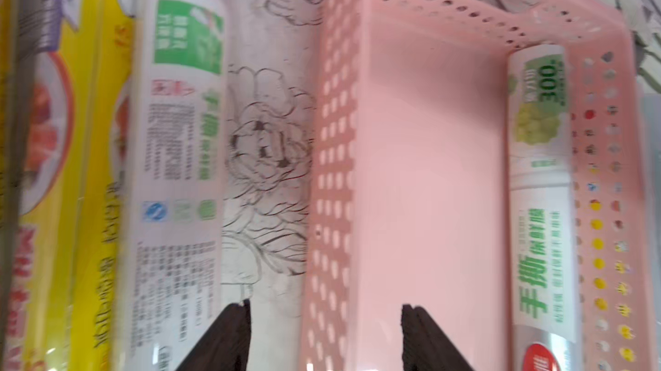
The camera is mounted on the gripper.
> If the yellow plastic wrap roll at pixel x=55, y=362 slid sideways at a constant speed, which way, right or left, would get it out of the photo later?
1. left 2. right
2
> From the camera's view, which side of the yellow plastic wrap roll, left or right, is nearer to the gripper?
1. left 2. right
2
